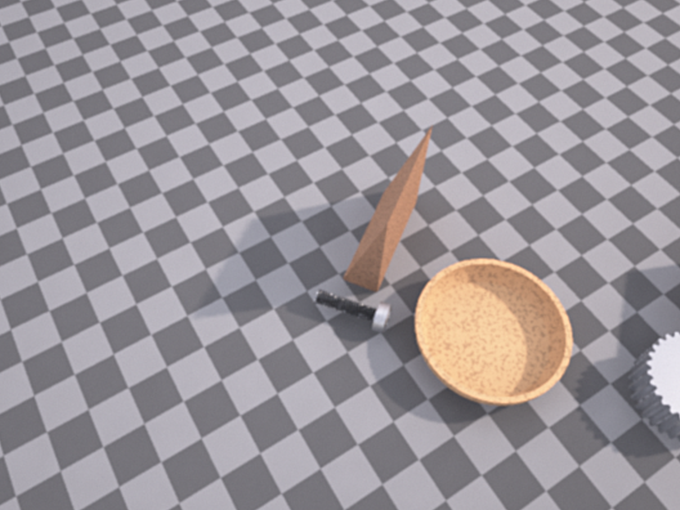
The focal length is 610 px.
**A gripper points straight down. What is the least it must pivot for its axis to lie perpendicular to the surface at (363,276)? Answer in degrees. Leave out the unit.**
90

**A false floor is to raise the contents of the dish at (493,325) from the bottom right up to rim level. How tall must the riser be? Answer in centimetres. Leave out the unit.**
1.2

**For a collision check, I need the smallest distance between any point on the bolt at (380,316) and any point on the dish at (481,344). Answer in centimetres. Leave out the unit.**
1.2

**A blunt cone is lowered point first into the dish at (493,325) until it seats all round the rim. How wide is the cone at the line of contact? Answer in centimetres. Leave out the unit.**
6.9

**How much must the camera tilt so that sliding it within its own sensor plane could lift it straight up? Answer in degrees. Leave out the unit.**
60

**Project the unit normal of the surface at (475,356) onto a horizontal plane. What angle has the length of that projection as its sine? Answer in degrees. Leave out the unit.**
0

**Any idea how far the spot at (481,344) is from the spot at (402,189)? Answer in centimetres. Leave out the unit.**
9.0

